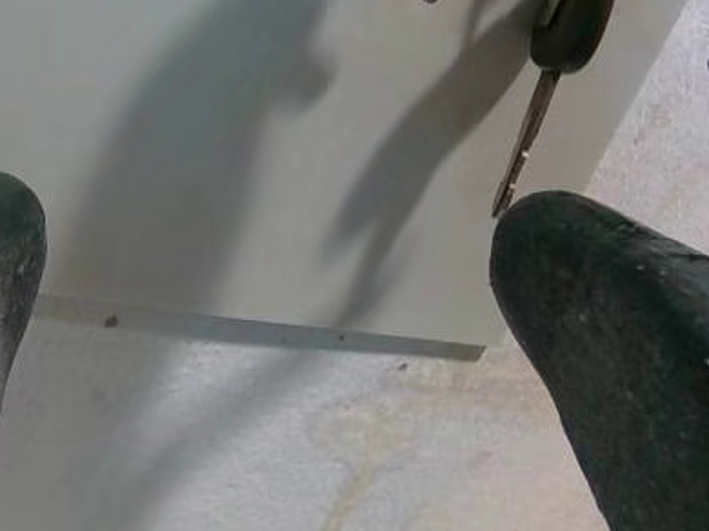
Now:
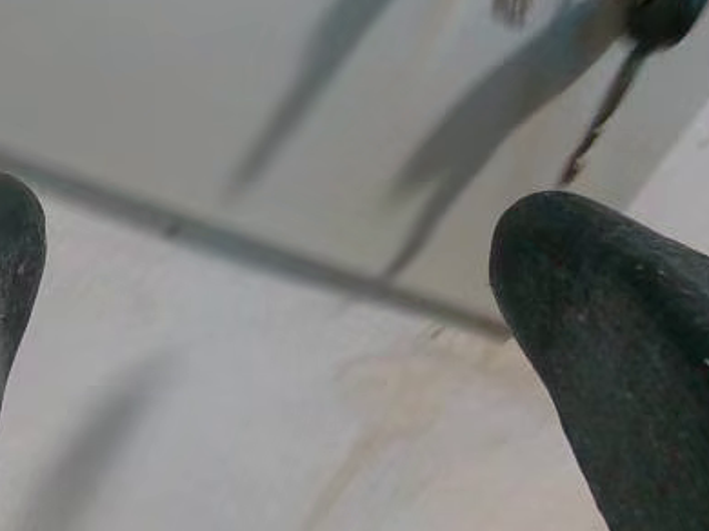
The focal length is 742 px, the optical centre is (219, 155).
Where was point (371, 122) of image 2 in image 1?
[295, 181]
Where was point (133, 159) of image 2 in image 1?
[58, 258]
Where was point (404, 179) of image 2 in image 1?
[340, 228]
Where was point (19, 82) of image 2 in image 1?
out of view
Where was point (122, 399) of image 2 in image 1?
[94, 486]
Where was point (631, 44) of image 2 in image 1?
[544, 62]
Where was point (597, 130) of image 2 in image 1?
[524, 153]
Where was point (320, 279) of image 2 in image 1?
[274, 337]
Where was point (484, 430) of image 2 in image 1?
[469, 448]
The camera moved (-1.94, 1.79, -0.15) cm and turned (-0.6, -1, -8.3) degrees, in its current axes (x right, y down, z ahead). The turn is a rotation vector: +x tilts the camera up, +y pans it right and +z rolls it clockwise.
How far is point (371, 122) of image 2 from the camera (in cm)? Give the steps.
Match in image 1: (295, 181)
Lens distortion: small
With the camera's turn undone = (295, 181) rotated by (0.6, 1, 8.3) degrees = (304, 185)
Parallax in x = 304 − 371 = -67 px
Pixels from centre = 304 − 219 = 85 px
Depth = (focal length × move right − pixels from centre × move ahead) / parallax = (742 × (-1.94) − 85 × (-0.15)) / (-67) = (-1439.48 − (-12.75)) / (-67) = -1426.73 / (-67) = 21.3 cm
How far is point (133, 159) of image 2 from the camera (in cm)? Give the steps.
Match in image 1: (58, 258)
Lens distortion: small
With the camera's turn undone = (58, 258) rotated by (0.6, 1, 8.3) degrees = (59, 226)
Parallax in x = 59 − 133 = -74 px
Pixels from centre = 59 − 219 = -160 px
Depth = (focal length × move right − pixels from centre × move ahead) / parallax = (742 × (-1.94) − (-160) × (-0.15)) / (-74) = (-1439.48 − 24) / (-74) = -1463.48 / (-74) = 19.8 cm
